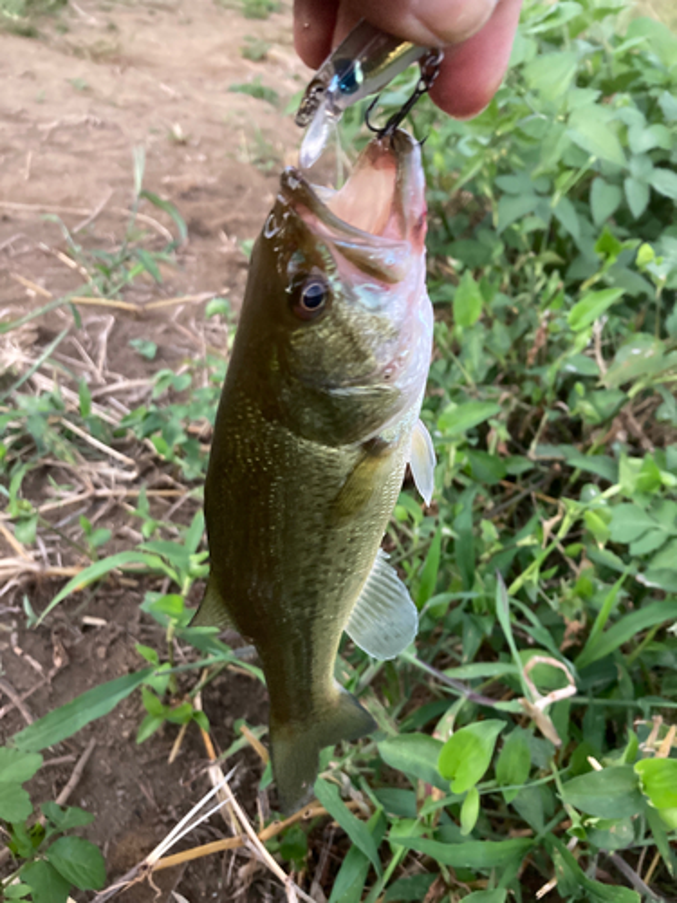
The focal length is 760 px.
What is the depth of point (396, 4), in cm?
22.5
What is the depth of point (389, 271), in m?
0.234
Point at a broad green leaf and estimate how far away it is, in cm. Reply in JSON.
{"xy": [78, 712], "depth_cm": 32.8}
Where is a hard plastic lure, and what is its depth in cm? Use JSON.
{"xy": [358, 82], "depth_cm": 22.3}
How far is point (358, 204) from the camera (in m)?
0.239
